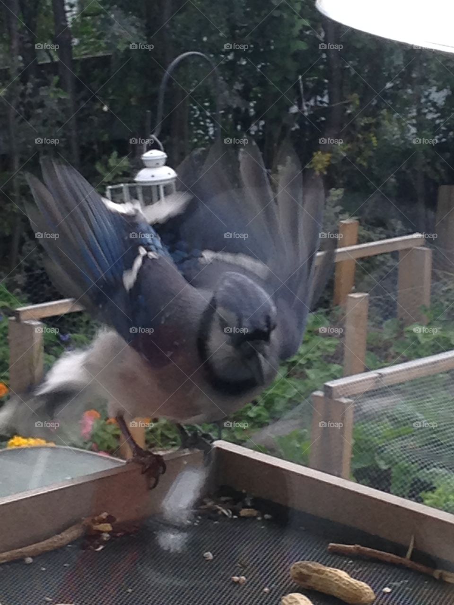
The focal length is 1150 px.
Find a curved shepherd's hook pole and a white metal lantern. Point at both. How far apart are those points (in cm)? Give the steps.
Curved shepherd's hook pole: at (163, 89), depth ≈ 254.6 cm
White metal lantern: at (146, 181), depth ≈ 245.5 cm
Gap in the image plane ≈ 21.7 cm
Depth gap = 254.6 - 245.5 = 9.1 cm
Distance = sqrt(gap in the image plane^2 + depth gap^2) = sqrt(21.7^2 + 9.1^2) = 23.5 cm
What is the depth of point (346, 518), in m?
2.22
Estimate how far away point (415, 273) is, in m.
2.64
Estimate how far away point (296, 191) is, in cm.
249.1
